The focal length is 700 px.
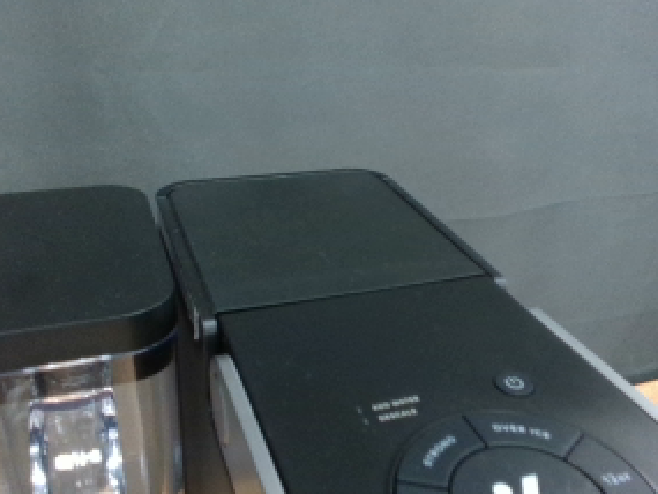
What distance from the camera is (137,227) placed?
0.299m

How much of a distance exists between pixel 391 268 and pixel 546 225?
0.408 m

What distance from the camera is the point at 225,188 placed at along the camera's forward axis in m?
0.344

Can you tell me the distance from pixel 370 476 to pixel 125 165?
13.72 inches

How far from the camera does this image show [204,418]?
0.255 m

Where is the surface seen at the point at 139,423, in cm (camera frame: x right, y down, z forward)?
(-6.9, 6.5, 26.1)

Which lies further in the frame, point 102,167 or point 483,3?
point 483,3

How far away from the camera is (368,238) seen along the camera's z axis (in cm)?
30.3

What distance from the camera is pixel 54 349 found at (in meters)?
0.236

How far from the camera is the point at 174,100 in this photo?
47.2cm

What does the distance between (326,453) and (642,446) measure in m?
0.087

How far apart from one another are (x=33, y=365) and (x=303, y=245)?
0.363 feet

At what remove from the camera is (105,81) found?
0.456 m

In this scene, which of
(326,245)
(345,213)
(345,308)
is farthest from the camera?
(345,213)

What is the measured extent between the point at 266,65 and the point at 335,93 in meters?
0.060

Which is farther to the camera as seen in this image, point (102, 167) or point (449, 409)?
point (102, 167)

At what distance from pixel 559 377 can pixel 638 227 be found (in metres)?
0.532

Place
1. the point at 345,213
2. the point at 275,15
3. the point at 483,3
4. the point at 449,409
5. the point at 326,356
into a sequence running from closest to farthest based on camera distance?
the point at 449,409 < the point at 326,356 < the point at 345,213 < the point at 275,15 < the point at 483,3

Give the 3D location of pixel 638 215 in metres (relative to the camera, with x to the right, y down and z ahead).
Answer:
(0.303, -0.030, 0.688)

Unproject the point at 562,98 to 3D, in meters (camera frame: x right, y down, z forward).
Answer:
(0.200, -0.128, 0.606)

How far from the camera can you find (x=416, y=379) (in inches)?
8.40

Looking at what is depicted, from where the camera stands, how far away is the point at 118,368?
24.8 cm

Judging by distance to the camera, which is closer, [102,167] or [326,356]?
[326,356]
